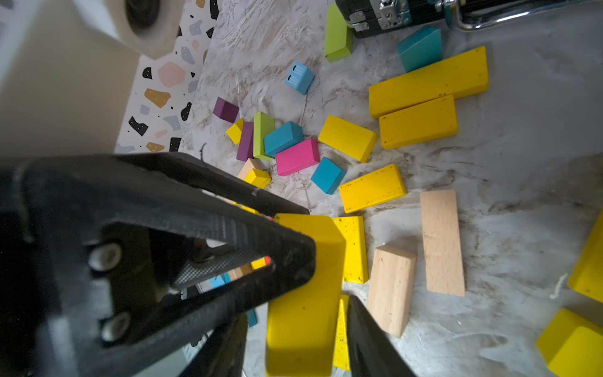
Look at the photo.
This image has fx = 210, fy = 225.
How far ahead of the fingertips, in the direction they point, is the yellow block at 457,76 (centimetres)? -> 12.6 centimetres
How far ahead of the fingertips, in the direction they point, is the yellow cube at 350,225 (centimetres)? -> 11.2 centimetres
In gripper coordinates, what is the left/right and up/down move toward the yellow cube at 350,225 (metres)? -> right: 0.052 metres, down: 0.039 metres
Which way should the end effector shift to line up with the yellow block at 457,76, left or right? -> right
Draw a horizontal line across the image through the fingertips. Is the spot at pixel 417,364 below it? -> yes
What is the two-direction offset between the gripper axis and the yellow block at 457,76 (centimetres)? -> right: 12.7 centimetres, up: 8.7 centimetres
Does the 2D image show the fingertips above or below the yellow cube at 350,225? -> below
